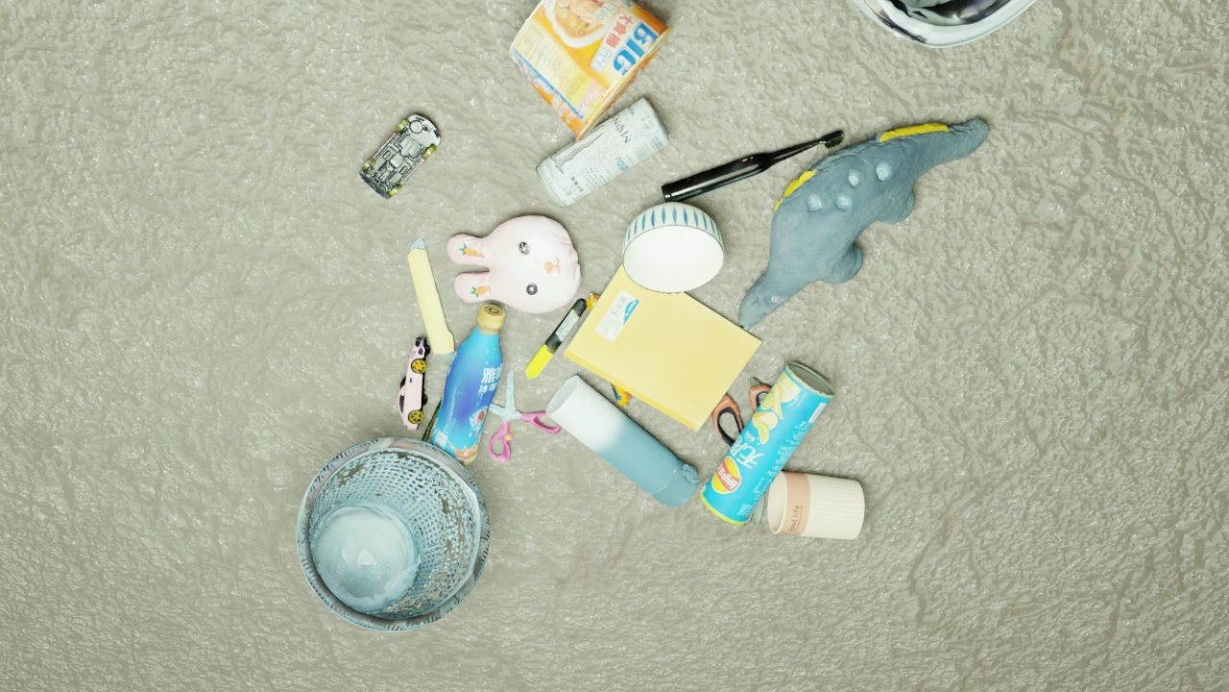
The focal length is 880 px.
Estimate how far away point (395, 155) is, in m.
0.985
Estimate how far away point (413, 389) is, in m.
1.088
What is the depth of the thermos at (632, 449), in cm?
113.5
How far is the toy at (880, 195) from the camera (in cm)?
100.2
